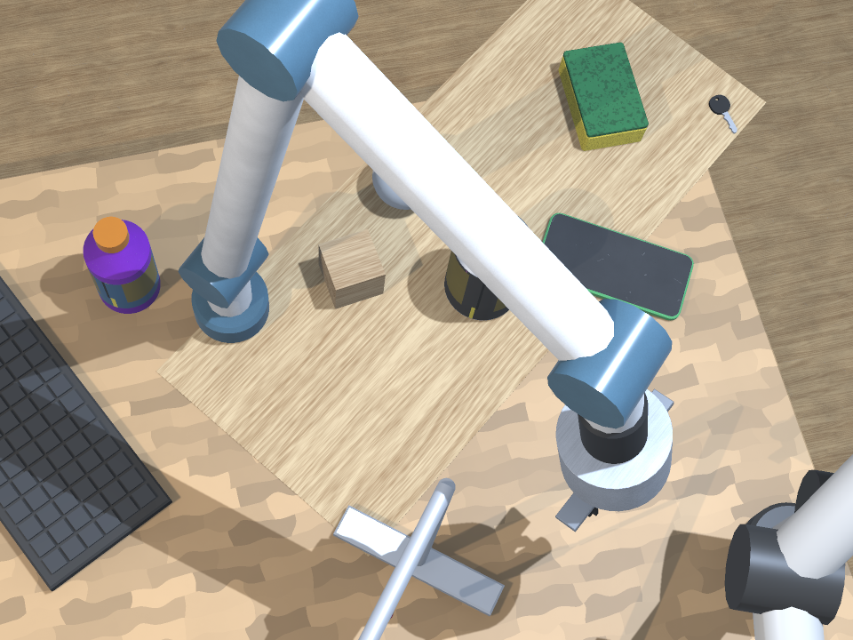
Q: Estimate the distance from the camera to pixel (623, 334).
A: 0.81 metres
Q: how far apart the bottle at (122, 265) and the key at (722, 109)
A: 0.65 metres
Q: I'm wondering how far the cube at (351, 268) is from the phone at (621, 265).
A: 0.27 metres
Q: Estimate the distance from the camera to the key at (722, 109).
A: 1.40 metres
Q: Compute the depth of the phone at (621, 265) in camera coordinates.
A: 1.33 metres
